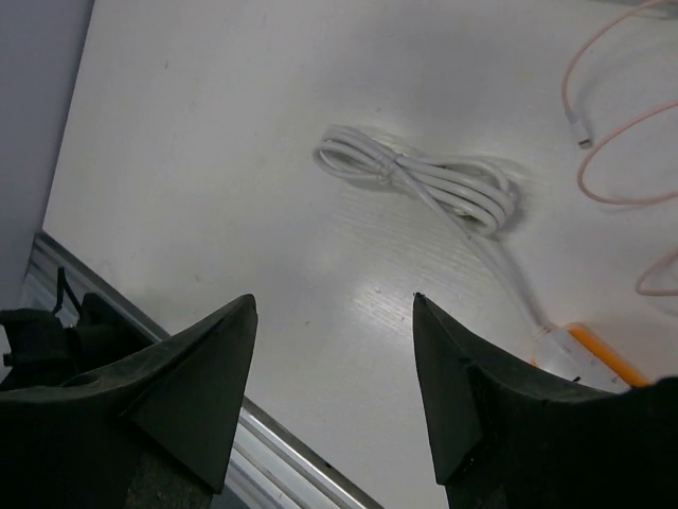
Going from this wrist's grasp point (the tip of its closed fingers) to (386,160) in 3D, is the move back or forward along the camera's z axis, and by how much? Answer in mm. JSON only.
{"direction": "forward", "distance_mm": 191}

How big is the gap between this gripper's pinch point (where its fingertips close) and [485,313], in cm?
20.7

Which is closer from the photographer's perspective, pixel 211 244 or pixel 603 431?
pixel 603 431

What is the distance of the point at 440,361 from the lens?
0.329ft

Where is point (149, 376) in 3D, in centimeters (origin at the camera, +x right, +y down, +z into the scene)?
(-3.7, 2.3, 7.7)

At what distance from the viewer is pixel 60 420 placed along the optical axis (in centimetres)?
5.0

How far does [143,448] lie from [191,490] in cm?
2.8

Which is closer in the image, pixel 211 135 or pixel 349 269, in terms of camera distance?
pixel 349 269

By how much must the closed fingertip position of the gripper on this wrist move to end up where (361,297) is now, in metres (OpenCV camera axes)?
(0.018, 0.022, 0.228)

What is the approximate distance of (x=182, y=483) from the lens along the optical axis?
8.6 centimetres

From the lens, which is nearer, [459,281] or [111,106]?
[459,281]

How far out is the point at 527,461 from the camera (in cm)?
5.7

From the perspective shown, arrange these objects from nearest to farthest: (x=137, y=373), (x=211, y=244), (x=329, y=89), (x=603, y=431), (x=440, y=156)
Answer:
(x=603, y=431)
(x=137, y=373)
(x=440, y=156)
(x=329, y=89)
(x=211, y=244)

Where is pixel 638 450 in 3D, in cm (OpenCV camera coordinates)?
(2.5, 1.7, 3.6)

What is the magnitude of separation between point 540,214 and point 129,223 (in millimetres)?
511

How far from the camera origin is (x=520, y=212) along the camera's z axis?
1.018 feet

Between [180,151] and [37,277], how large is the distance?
39.3 centimetres

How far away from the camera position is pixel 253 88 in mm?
455

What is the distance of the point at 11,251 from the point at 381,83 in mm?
674

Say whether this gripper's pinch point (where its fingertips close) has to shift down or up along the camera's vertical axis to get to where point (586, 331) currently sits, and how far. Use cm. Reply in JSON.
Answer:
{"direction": "down", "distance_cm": 3.5}

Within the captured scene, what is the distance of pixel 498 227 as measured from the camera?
12.11 inches

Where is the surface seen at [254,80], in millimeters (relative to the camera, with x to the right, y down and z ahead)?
(-102, -189, 455)

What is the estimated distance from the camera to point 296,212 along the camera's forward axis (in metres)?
0.42

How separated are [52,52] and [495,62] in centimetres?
65.7

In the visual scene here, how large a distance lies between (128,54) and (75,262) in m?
0.32

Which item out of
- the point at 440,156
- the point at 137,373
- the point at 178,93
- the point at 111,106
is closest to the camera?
the point at 137,373

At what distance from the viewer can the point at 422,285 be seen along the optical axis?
1.143ft
